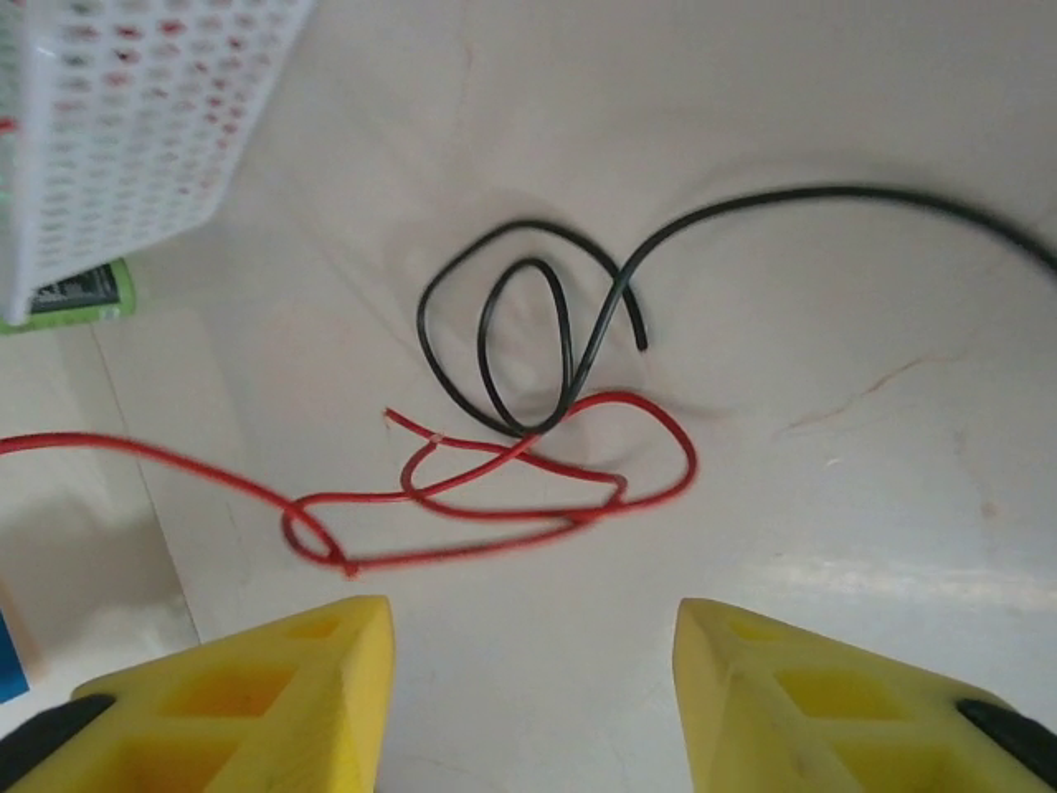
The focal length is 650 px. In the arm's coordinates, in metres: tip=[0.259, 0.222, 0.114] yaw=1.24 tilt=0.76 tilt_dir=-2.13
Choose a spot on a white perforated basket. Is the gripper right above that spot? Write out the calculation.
White perforated basket: at (134, 99)
Spot straight below the gripper: (800, 444)
Gap right in the image ≈ -0.198 m
Gap up in the image ≈ 0.089 m
Image right, in the arm's axes = (cos(yaw), sin(yaw)) = (cos(1.24), sin(1.24)) = (0.325, 0.946)
Image up, in the arm's axes = (-sin(yaw), cos(yaw)) = (-0.946, 0.325)
Move = gap right · image right + gap up · image up = -0.198 · (0.325, 0.946) + 0.089 · (-0.946, 0.325) = (-0.149, -0.158) m
Target = tip + move = (0.259, 0.222) + (-0.149, -0.158) = (0.110, 0.064) m
Length of the move = √((-0.149)² + (-0.158)²) = 0.217 m
Lined up (within 0.02 m)? 0.217 ≥ 0.02, so no
